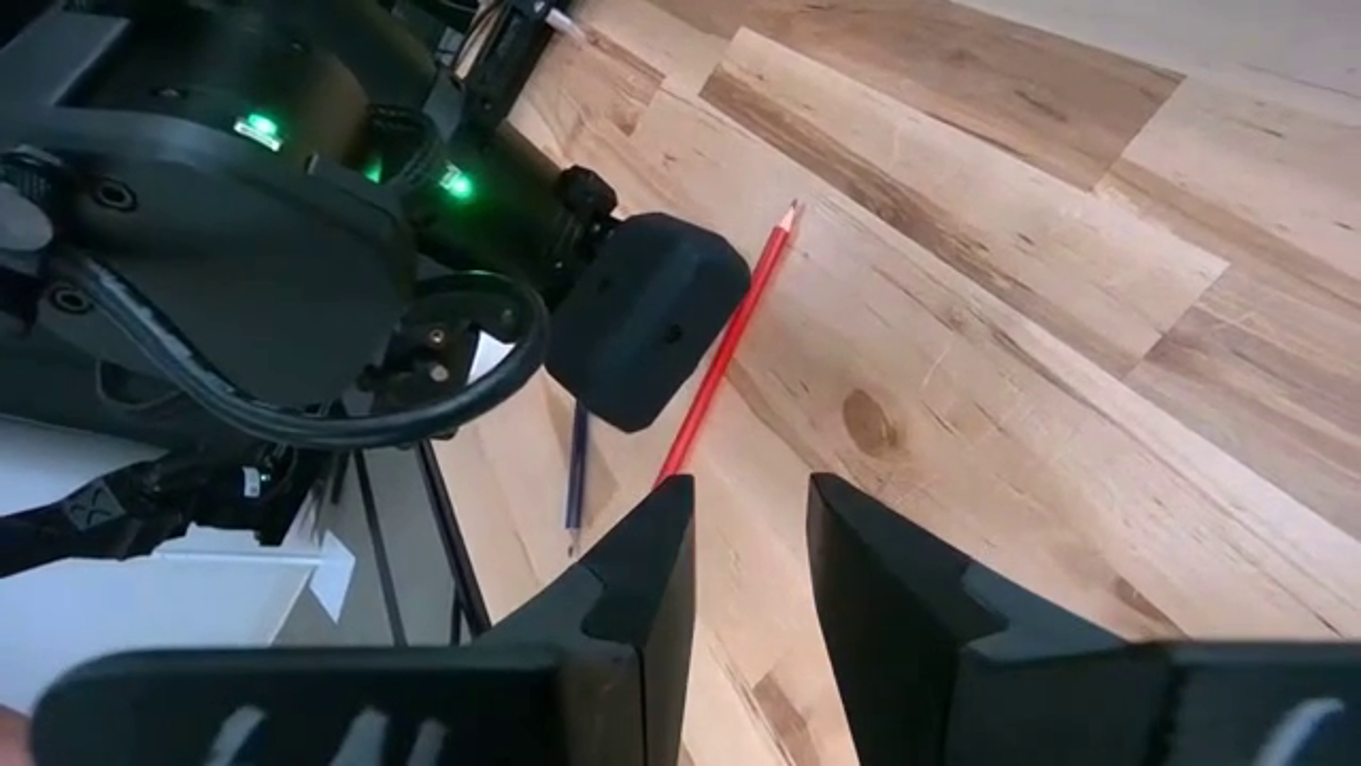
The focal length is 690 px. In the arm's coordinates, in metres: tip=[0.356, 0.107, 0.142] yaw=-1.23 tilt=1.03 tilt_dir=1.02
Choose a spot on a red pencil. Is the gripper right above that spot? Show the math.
Red pencil: pixel (773, 254)
Where the gripper would land: (1091, 572)
Gap right in the image ≈ -0.107 m
Gap up in the image ≈ 0.153 m
Image right, in the arm's axes = (cos(yaw), sin(yaw)) = (cos(-1.23), sin(-1.23)) = (0.334, -0.942)
Image up, in the arm's axes = (-sin(yaw), cos(yaw)) = (0.942, 0.334)
Move = gap right * image right + gap up * image up = -0.107 * (0.334, -0.942) + 0.153 * (0.942, 0.334) = (0.108, 0.152) m
Target = tip + move = (0.356, 0.107) + (0.108, 0.152) = (0.464, 0.259) m
Distance to move = sqrt(0.108^2 + 0.152^2) = 0.186 m
Lined up (within 0.02 m)? 0.186 >= 0.02, so no
